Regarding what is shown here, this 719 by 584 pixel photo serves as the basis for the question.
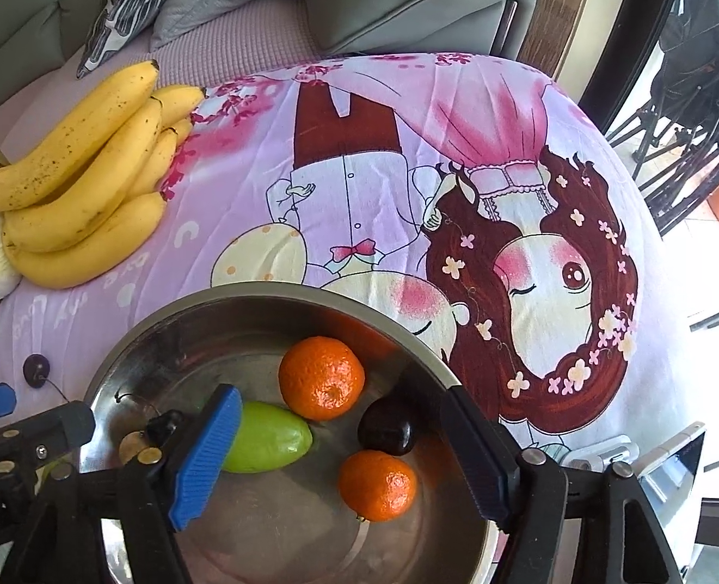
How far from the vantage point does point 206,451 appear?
7.6cm

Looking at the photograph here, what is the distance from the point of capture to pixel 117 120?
0.509 feet

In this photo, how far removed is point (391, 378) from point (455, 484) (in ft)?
0.212

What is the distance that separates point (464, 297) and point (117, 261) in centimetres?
24.2

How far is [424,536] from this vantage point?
0.141 metres

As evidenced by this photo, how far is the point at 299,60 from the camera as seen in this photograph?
301 mm

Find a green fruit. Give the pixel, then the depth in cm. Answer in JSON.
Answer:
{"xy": [272, 438], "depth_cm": 13.6}

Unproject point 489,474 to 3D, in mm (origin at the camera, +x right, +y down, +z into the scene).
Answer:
(33, 45, 70)

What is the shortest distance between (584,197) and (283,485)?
0.280 metres

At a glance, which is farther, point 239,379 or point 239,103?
point 239,103

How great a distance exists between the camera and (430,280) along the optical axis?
186mm

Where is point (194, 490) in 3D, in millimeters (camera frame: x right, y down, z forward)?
(-40, 50, 65)

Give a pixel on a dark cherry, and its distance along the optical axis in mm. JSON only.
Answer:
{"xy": [387, 427], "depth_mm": 146}

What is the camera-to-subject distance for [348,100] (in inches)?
9.94

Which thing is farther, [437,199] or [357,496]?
[437,199]

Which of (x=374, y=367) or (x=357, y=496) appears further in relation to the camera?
(x=374, y=367)

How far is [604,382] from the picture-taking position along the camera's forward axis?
6.38 inches

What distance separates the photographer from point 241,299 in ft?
0.523

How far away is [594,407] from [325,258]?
190 millimetres
